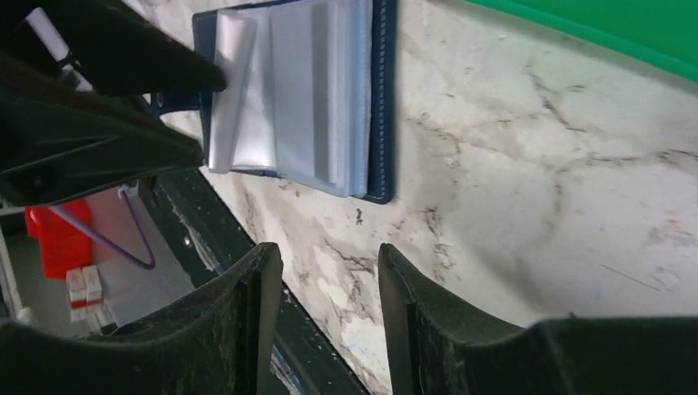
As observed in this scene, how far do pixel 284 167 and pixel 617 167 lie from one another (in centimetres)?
16.5

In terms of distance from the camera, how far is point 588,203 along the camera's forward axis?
135 millimetres

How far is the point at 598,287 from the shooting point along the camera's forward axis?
13.8 centimetres

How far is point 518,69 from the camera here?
0.469 feet

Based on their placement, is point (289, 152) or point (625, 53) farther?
point (289, 152)

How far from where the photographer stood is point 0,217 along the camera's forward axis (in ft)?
7.002

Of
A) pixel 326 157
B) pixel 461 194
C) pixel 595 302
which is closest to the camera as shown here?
pixel 595 302

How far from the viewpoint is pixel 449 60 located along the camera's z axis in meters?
0.161

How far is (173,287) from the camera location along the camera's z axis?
44.9cm

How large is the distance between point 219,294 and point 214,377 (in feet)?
0.071

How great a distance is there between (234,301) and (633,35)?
0.130m

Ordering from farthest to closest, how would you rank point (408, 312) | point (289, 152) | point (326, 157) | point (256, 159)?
point (256, 159), point (289, 152), point (326, 157), point (408, 312)

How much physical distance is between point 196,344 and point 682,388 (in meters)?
0.062

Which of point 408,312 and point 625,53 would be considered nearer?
point 408,312

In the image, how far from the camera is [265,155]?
0.818ft

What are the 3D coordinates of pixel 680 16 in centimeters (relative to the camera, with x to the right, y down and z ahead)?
(8.9, -4.9, 10.8)

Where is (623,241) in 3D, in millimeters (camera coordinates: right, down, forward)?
(90, 14, 130)

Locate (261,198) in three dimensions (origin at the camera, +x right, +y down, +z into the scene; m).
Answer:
(-0.062, 0.001, 0.283)

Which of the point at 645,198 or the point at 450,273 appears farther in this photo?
the point at 450,273

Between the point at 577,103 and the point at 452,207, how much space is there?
0.206ft

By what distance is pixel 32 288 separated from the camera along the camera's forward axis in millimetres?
1989

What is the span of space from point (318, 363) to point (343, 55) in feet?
0.664

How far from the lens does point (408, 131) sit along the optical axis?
183 mm
